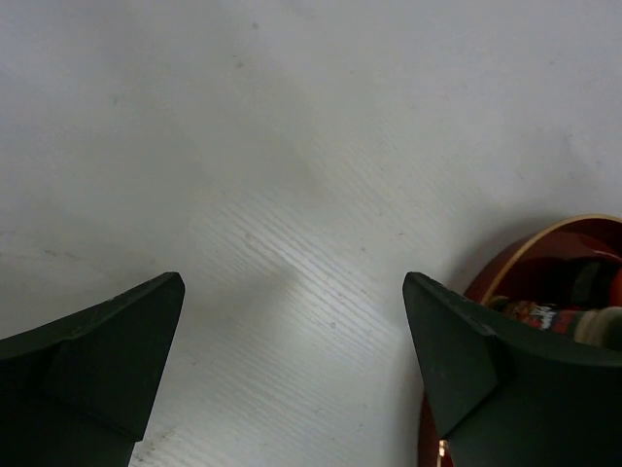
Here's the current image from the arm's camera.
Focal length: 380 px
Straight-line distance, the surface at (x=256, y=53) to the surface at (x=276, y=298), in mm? 128 mm
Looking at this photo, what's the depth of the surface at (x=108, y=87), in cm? 16.9 cm
